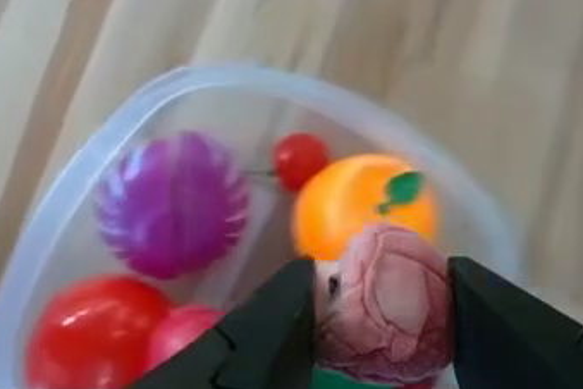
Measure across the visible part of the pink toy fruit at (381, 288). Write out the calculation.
Actual size ~ 2.8 cm
Edge pixels: (379, 224), (384, 382)
Size in pixels = sqrt((384 - 379)**2 + (382 - 224)**2) = 158 px
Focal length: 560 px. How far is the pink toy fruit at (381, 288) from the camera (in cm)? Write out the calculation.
Distance = focal length * actual size / size in pixels = 560 * 2.8 / 158 = 9.9 cm
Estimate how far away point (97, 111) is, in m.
0.233
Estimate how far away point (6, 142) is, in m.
0.233
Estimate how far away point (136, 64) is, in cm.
23.5
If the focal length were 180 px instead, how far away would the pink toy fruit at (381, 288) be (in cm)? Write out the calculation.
Distance = focal length * actual size / size in pixels = 180 * 2.8 / 158 = 3.2 cm
